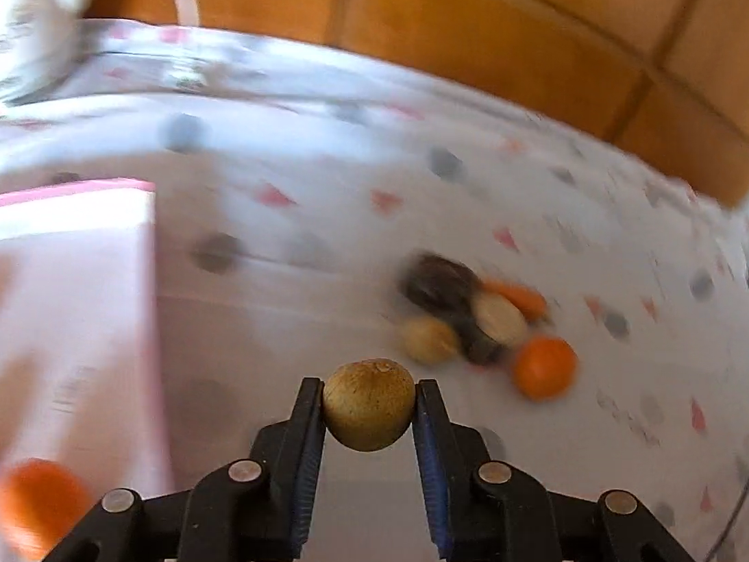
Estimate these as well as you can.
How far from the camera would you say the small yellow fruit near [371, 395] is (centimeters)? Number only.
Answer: 10.2
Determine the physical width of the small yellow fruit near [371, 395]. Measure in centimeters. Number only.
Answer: 2.3
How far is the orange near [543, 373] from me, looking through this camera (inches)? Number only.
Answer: 8.4
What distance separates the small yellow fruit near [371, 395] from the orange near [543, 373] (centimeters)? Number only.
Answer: 14.9
